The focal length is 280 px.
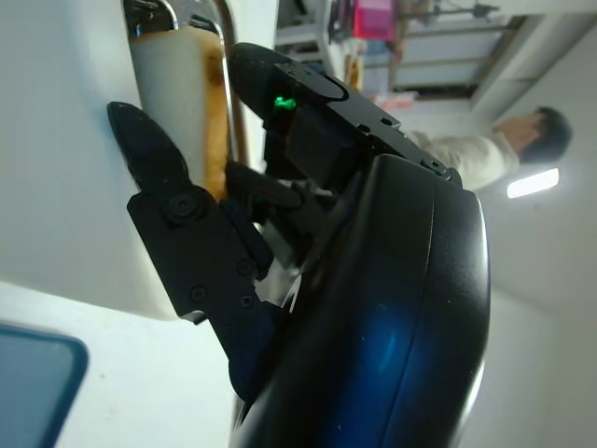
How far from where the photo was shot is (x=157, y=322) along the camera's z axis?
370mm

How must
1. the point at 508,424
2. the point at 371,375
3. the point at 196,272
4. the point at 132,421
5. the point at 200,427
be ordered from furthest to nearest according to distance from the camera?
the point at 508,424
the point at 200,427
the point at 132,421
the point at 196,272
the point at 371,375

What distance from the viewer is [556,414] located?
2559 millimetres

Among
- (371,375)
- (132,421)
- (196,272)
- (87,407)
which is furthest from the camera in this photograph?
(132,421)

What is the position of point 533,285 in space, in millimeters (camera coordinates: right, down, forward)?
(2509, 671, 2876)

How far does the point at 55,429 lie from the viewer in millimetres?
238

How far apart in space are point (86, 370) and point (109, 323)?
0.156 feet

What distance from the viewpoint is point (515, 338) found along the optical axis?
2.99m

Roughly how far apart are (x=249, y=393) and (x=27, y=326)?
0.835ft

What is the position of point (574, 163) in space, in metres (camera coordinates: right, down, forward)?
(2.707, -0.540, 2.620)

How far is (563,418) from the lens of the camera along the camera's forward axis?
2.49 meters

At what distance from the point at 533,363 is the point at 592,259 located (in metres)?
1.21

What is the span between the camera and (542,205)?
9.420 ft

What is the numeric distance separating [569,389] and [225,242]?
3850 mm

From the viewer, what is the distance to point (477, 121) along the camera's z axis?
400.1 centimetres

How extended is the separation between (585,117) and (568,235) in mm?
1126

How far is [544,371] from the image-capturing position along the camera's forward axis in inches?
106.46

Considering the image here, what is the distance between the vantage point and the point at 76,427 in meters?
0.27

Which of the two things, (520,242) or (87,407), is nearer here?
(87,407)

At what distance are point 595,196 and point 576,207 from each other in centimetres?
17.9

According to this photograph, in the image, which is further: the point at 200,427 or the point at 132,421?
the point at 200,427

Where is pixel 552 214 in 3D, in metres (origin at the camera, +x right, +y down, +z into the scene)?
(2.619, -0.061, 2.769)
